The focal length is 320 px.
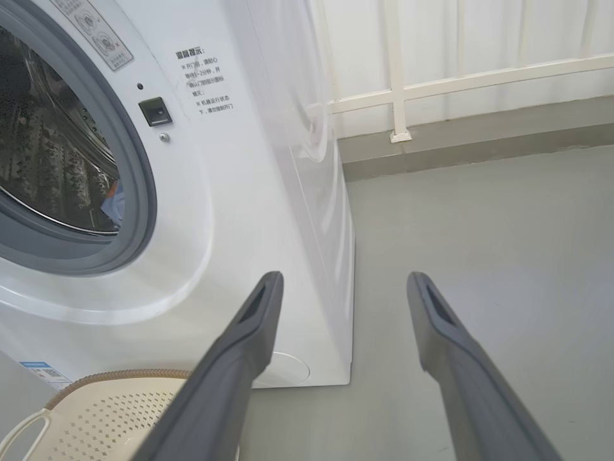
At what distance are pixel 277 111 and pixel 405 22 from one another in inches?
32.35

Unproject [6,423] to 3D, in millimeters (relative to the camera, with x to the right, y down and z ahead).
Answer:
(-590, 378, 625)

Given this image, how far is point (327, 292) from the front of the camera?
411 millimetres

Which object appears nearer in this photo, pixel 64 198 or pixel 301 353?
pixel 301 353

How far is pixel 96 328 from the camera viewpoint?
476mm

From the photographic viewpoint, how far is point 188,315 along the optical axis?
426 millimetres

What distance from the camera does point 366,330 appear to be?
590mm

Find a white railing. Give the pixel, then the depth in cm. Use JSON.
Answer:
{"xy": [501, 77], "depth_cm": 88.9}

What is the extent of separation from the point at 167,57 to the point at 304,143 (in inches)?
6.67

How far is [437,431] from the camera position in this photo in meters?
0.425

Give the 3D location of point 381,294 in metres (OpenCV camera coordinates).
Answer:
(0.158, 0.135, 0.645)

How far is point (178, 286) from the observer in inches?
16.08

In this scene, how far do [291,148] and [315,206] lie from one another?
9.9 cm

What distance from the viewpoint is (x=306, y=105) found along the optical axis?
1.342 feet

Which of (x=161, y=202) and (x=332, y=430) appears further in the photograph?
(x=332, y=430)

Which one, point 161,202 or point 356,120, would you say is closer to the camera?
point 161,202

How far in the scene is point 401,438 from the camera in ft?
1.413

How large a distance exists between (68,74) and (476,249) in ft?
2.383

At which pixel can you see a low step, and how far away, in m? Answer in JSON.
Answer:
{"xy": [533, 129], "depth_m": 0.898}
